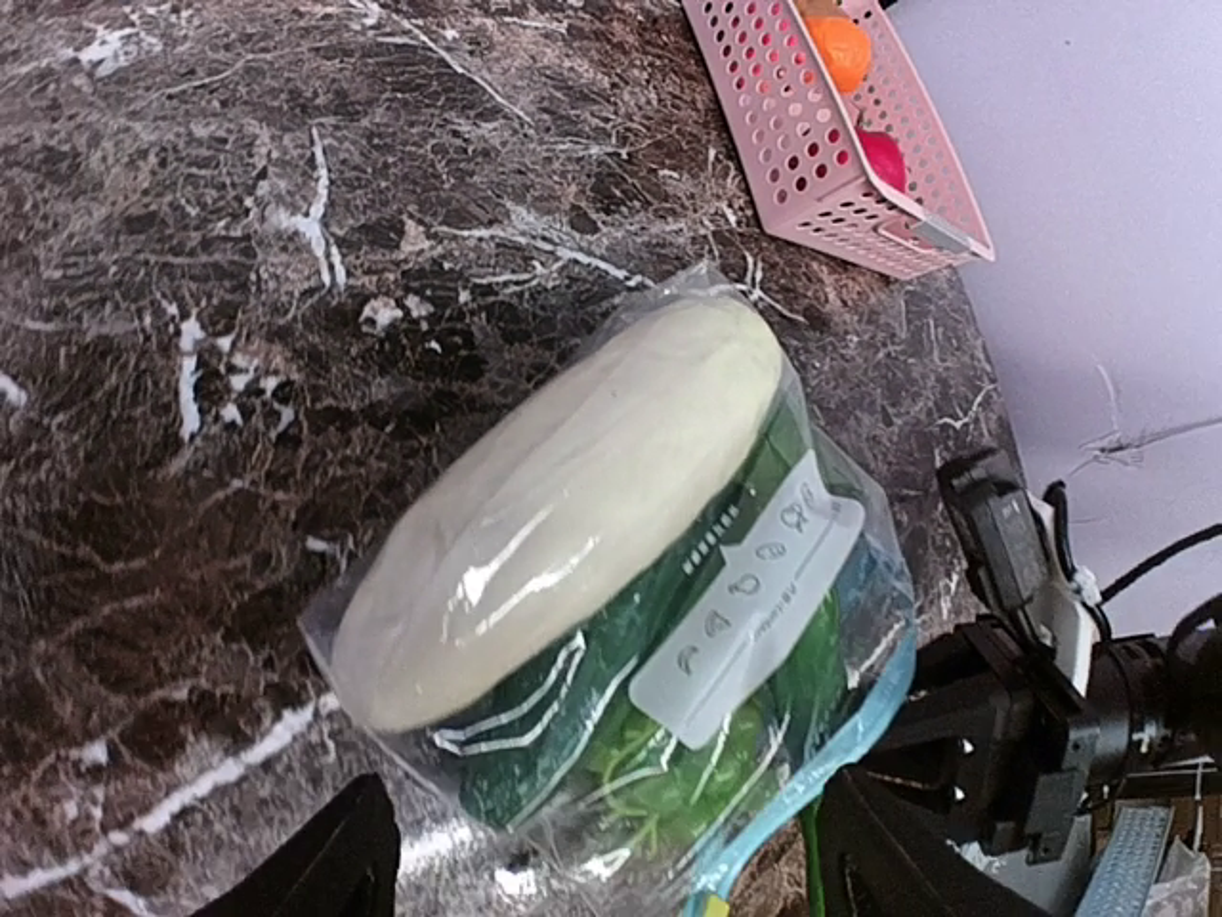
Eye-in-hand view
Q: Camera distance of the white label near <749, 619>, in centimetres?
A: Seen from the camera, the white label near <749, 619> lies at a depth of 18.8 centimetres.
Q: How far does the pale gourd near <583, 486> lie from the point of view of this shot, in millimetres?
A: The distance between the lens and the pale gourd near <583, 486> is 174 millimetres.
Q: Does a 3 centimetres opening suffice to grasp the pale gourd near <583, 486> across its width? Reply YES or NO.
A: NO.
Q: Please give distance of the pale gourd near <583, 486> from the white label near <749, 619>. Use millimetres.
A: distance from the pale gourd near <583, 486> to the white label near <749, 619> is roughly 65 millimetres
